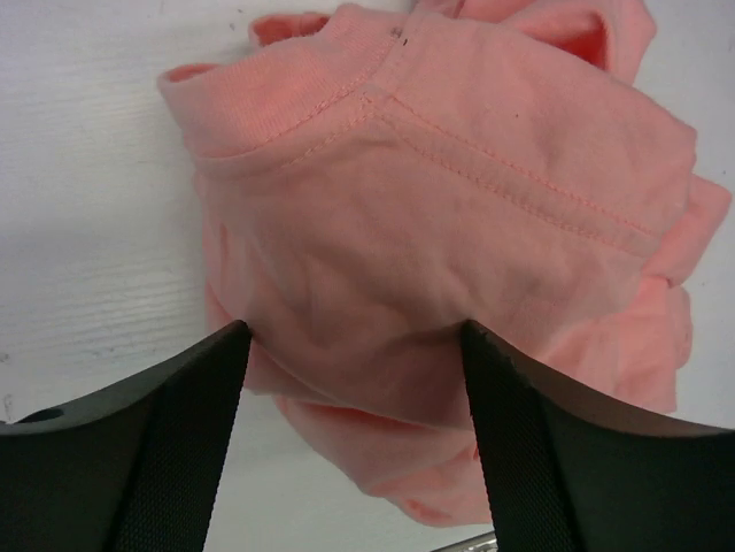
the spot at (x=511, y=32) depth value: 11.5cm
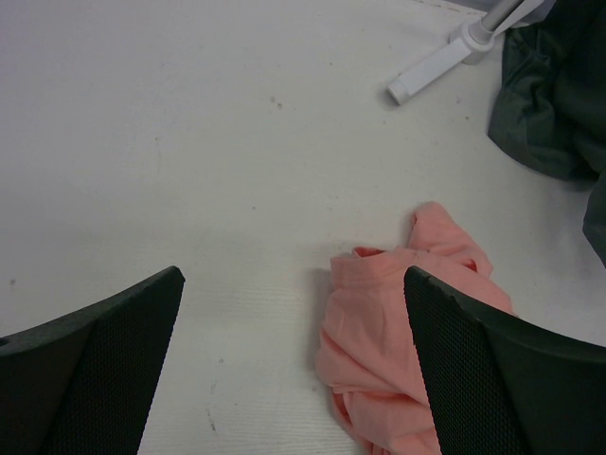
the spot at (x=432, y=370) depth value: 11.8cm
